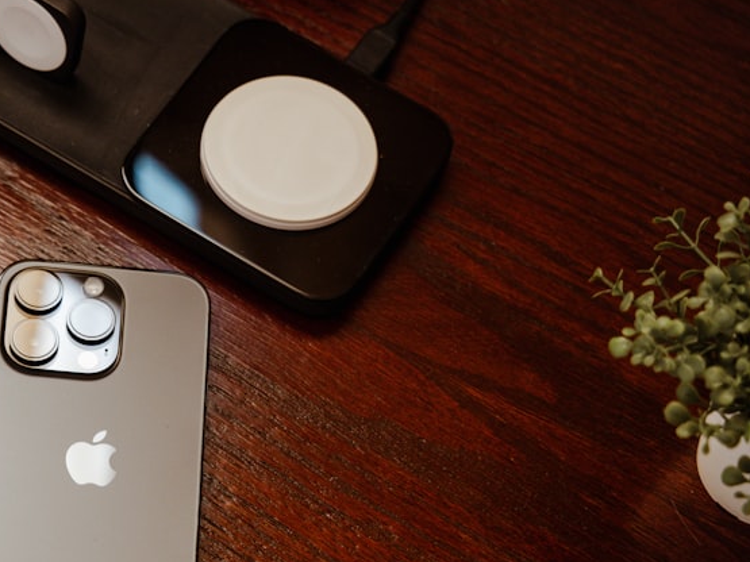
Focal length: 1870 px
Prompt: Give the depth of the white charging puck seen at (289, 153) relative to the camera.
A: 7.8 cm
B: 15.7 cm
C: 63.9 cm
D: 31.7 cm
Response: C

Prompt: Give the depth of pixel (314, 455) relative to the camera.
A: 61.1 cm
B: 28.4 cm
Response: A

Prompt: Give the depth of the iphone relative to the camera.
A: 60.1 cm
B: 32.7 cm
Response: A

